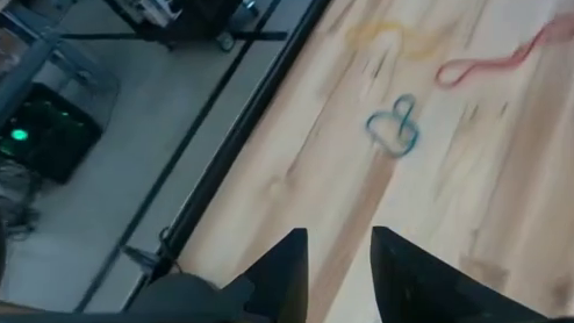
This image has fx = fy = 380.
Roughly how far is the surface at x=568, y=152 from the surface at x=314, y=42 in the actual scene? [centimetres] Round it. ~38cm
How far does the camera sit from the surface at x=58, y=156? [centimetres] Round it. ~259cm
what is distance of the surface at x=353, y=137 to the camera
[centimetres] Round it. ~44cm
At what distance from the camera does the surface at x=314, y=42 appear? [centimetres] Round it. ~58cm
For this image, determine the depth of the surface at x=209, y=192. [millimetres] ~514mm
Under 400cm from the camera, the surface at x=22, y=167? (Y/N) Y
